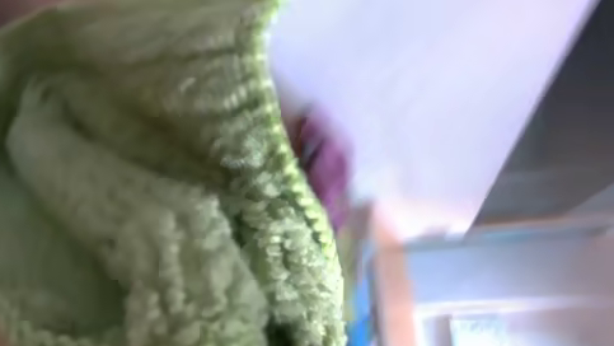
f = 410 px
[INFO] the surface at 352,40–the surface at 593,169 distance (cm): 203.7
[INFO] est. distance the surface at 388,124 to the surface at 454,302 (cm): 231.1
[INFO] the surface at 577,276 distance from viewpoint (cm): 259.5
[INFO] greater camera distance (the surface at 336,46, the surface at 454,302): surface at 454,302
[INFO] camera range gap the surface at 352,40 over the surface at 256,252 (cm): 40.8
